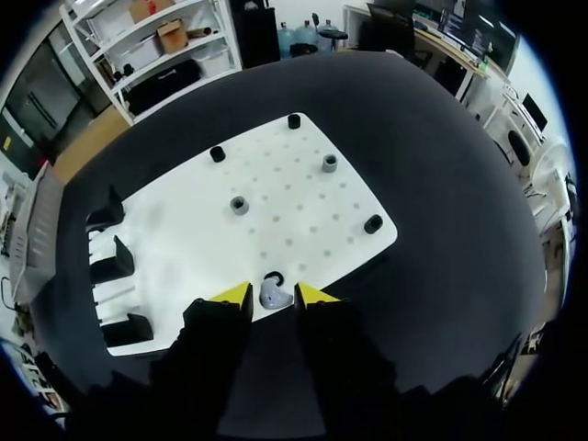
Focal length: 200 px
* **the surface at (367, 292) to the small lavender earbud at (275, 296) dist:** 7.4 cm
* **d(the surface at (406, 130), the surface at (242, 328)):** 24.9 cm
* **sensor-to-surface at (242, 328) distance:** 7.2 cm
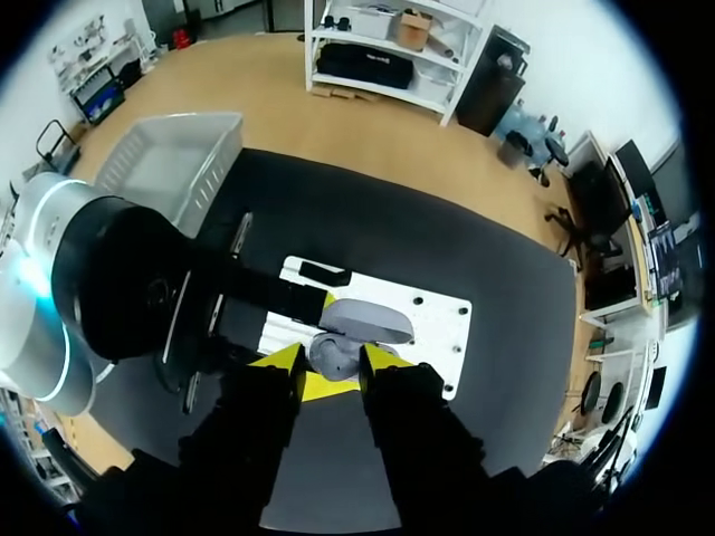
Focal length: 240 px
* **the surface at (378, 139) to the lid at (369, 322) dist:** 159.9 cm
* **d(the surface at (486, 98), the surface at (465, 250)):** 181.4 cm
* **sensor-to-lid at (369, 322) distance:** 10.8 cm
